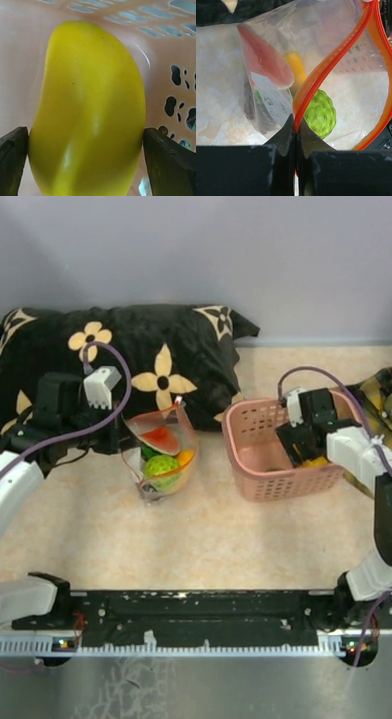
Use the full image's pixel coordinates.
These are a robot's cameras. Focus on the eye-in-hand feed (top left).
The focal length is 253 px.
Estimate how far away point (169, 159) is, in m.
0.103
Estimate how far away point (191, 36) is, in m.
0.138
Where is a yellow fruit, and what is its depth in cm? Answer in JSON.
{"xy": [88, 121], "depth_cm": 11.7}
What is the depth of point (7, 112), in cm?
17.4
